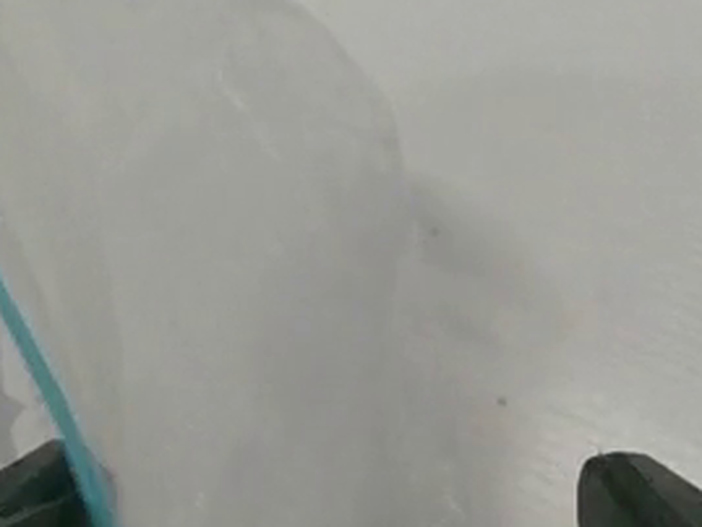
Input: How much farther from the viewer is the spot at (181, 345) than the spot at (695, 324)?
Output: 7.1 centimeters
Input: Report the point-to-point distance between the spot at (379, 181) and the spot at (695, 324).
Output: 12.9 centimeters
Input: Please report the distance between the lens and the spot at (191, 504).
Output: 40.0 centimeters
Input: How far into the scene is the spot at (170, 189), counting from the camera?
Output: 45.6 centimeters
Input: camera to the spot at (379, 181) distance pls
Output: 42.3 centimeters
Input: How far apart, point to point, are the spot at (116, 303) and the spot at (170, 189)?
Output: 5.1 centimeters
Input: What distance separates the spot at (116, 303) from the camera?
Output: 44.5 centimeters
